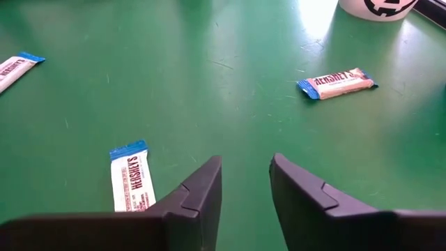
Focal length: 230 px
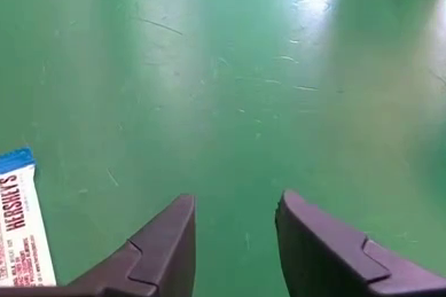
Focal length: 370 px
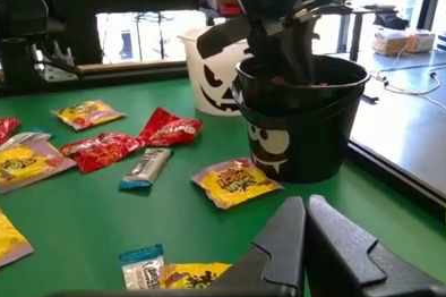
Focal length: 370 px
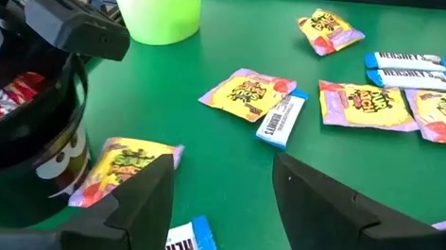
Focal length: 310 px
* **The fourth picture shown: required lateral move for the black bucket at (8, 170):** left
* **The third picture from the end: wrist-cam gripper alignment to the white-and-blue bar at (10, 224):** left by 0.103 metres, down by 0.041 metres
